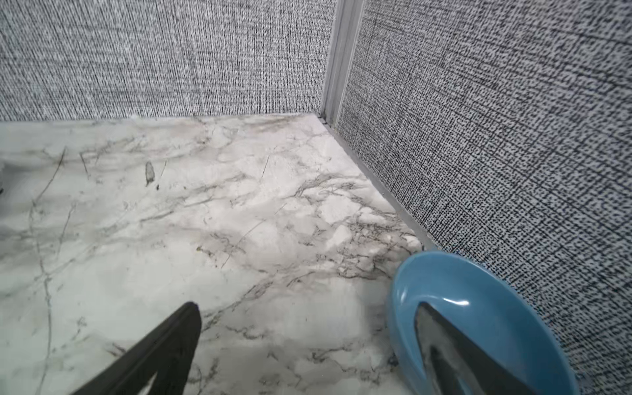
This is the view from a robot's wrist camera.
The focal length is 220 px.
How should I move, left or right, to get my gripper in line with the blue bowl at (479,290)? Right.
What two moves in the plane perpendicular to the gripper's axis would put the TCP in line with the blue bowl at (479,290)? 156mm right, 78mm down.
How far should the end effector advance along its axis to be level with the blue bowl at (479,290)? 82mm.
